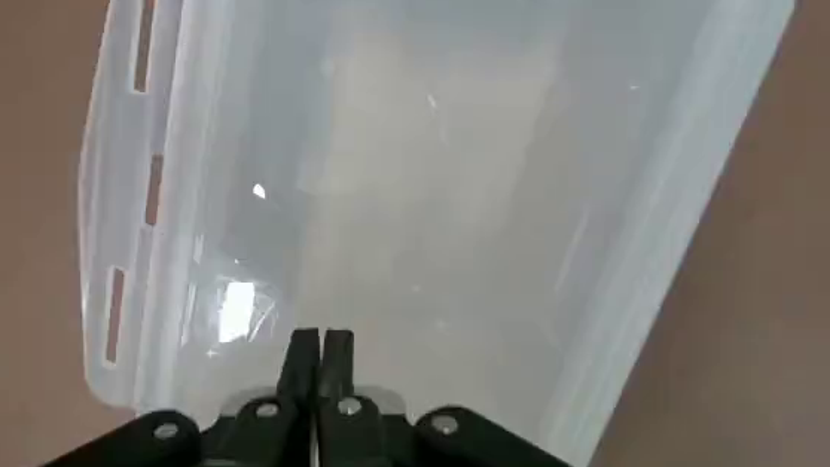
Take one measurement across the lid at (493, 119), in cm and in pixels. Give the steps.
True span ≈ 28.3 cm
Edge pixels: (98, 76), (729, 146)
Span in the image = √((729 - 98)² + (146 - 76)²) = 635 px
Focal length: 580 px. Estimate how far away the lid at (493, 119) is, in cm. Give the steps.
Distance = focal length · true span / span in the image = 580 · 28.3 / 635 = 25.8 cm
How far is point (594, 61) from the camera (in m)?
0.244
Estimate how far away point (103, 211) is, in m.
0.297
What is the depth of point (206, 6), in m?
0.207
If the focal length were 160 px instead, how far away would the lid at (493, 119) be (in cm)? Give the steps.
Distance = focal length · true span / span in the image = 160 · 28.3 / 635 = 7.1 cm
